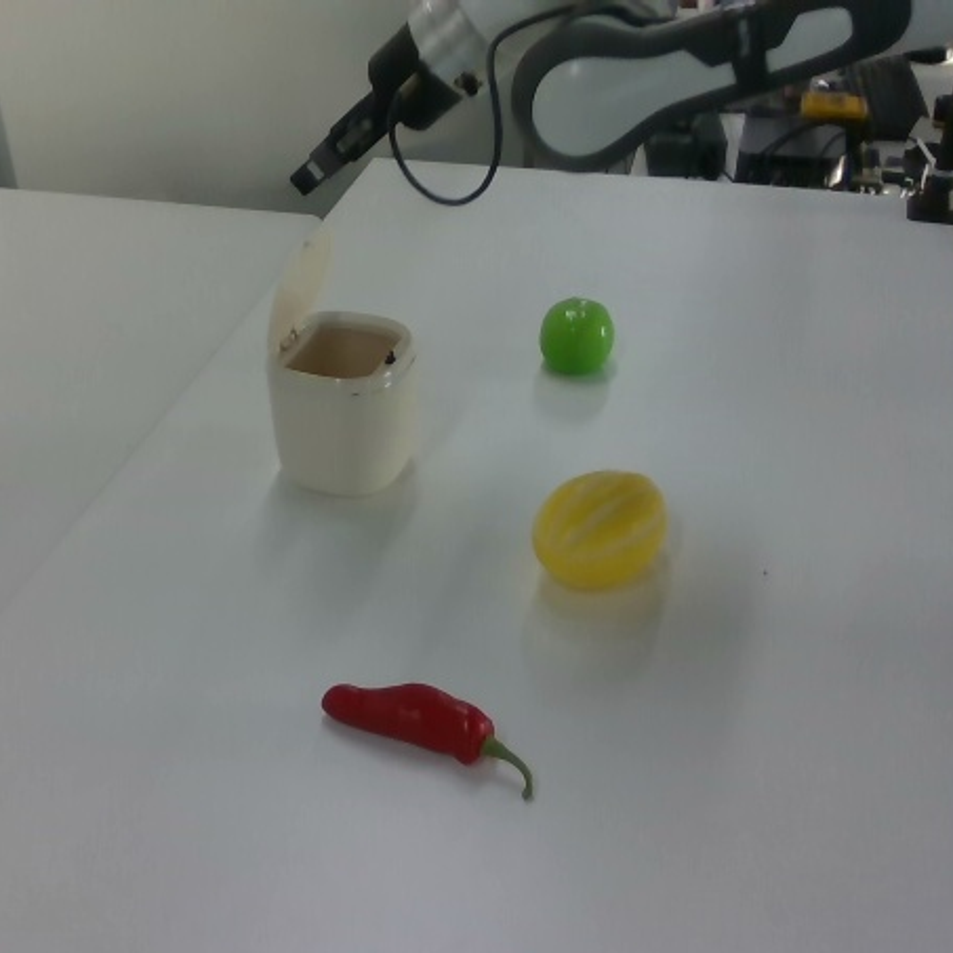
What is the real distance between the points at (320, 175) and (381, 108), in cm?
10.2
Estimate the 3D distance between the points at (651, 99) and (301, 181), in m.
0.35
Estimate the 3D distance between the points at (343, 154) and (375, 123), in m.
0.04
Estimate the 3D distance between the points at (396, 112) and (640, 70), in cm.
23.0
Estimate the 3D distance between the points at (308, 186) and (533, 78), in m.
0.28
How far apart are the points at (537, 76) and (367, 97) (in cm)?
22.7
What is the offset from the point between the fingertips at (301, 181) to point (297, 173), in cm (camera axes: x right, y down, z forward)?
-0.4, -0.5, -1.1
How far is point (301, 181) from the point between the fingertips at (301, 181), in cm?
1.7
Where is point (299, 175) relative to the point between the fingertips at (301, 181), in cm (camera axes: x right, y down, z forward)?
-0.2, -0.1, -1.9
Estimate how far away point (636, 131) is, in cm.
88.6
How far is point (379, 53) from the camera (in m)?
1.04
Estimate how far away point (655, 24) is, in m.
0.93
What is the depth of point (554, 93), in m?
0.88
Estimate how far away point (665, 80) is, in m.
0.86
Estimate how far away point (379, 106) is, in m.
1.04
